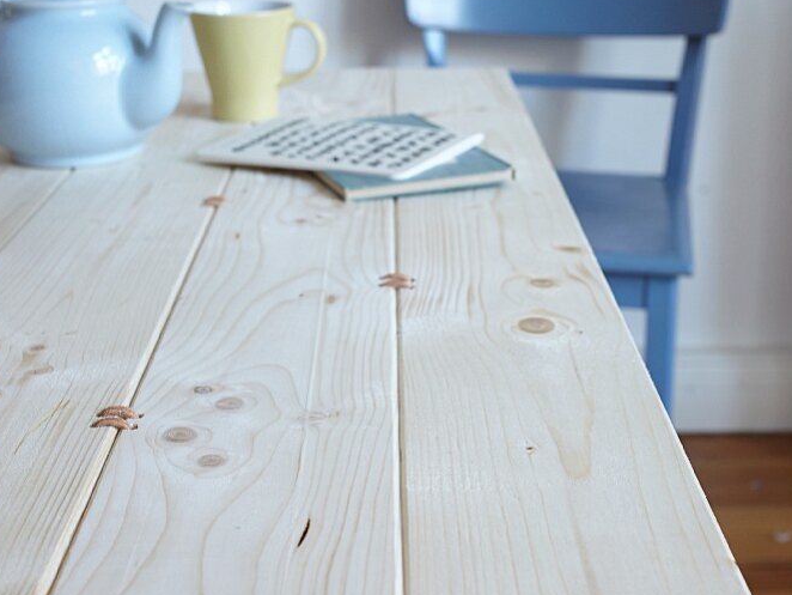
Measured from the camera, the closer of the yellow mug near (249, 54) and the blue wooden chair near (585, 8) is the yellow mug.
